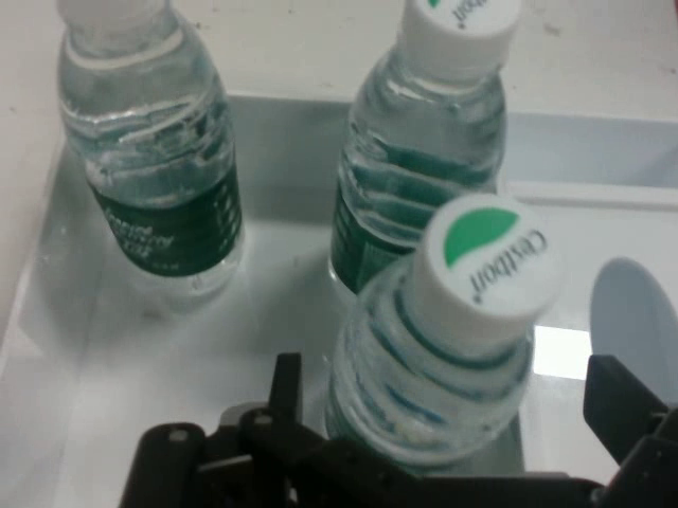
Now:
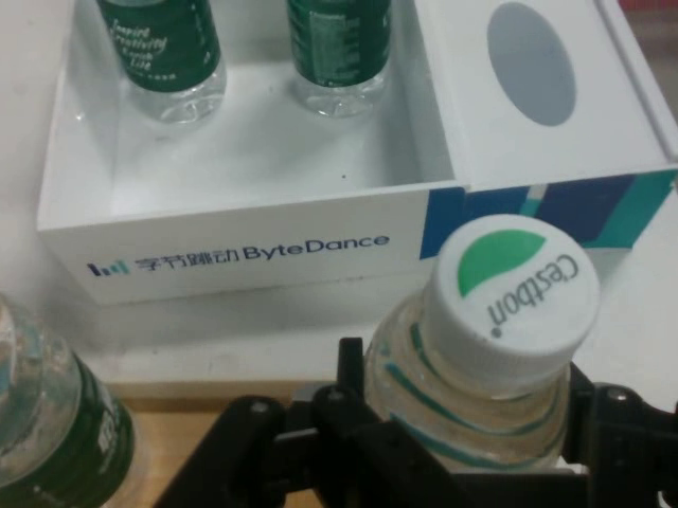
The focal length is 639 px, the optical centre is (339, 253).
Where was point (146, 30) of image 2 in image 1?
[148, 228]
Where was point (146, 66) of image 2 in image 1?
[143, 254]
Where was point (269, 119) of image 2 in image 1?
[288, 306]
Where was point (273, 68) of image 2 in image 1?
[304, 232]
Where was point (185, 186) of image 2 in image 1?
[170, 391]
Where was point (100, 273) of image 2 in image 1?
out of view
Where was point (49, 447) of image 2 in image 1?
out of view
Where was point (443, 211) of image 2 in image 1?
out of view
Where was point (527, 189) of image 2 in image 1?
out of view
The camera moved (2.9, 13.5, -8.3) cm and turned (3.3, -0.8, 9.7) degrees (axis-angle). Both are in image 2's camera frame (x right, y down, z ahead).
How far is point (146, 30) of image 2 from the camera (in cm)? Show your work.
In image 1: (148, 228)
Lens distortion: small
With the camera's turn undone = (148, 228) rotated by (-3.3, 0.8, -9.7) degrees = (159, 296)
Parallax in y = 296 − 30 = 266 px
Pixels from centre = 296 − 253 = 43 px
Depth = (focal length × move down − pixels from centre × move ahead) / parallax = (639 × 13.5 − 43 × (-8.3)) / 266 = (8626.5 − (-356.9)) / 266 = 8983.4 / 266 = 33.8 cm
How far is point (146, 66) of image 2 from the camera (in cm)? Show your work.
In image 1: (143, 254)
Lens distortion: small
With the camera's turn undone = (143, 254) rotated by (-3.3, 0.8, -9.7) degrees = (158, 323)
Parallax in y = 323 − 66 = 257 px
Pixels from centre = 323 − 253 = 70 px
Depth = (focal length × move down − pixels from centre × move ahead) / parallax = (639 × 13.5 − 70 × (-8.3)) / 257 = (8626.5 − (-581)) / 257 = 9207.5 / 257 = 35.8 cm
